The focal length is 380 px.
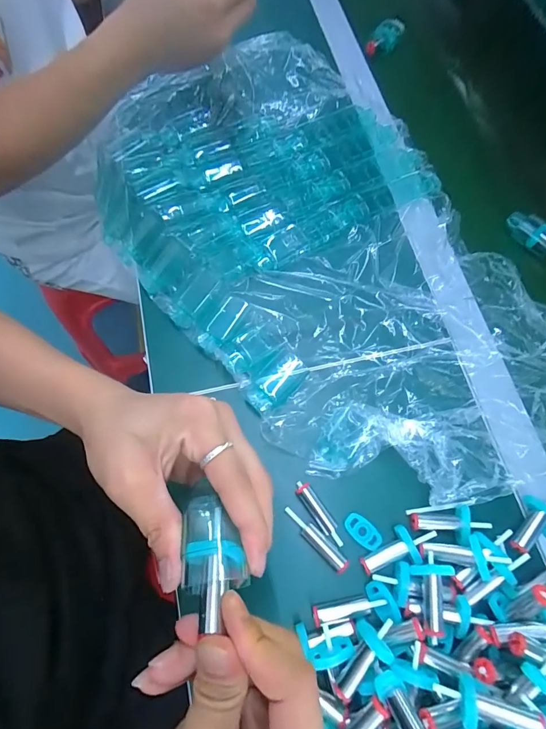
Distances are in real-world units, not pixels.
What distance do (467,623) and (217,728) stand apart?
0.703 feet

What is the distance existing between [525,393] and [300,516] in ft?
0.735

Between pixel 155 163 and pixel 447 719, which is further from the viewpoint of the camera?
pixel 155 163

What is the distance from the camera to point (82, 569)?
385 mm

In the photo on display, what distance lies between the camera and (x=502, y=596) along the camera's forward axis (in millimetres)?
296

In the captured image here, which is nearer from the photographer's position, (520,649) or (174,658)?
(174,658)

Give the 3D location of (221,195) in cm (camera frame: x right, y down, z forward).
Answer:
(-5.7, -18.7, 42.6)

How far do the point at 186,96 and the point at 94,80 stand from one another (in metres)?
0.138

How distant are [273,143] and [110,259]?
29.4 centimetres

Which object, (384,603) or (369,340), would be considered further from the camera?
(369,340)

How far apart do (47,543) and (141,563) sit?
107 mm

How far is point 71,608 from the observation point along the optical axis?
0.359m

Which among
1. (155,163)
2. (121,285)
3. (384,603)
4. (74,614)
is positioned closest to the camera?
(384,603)

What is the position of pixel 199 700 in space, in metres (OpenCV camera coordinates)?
(-0.032, 0.145, 0.166)

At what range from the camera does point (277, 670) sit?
6.37 inches

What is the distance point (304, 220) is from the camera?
0.418m

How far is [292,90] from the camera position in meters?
0.504

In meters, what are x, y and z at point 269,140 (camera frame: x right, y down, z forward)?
(-0.004, -0.267, 0.458)

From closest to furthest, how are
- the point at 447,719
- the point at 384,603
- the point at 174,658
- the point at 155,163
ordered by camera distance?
the point at 174,658 → the point at 447,719 → the point at 384,603 → the point at 155,163

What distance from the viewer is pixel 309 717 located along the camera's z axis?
6.07 inches

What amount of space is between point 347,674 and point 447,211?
0.441 metres

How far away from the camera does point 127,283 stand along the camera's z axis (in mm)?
614

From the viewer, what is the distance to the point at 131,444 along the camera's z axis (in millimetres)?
209
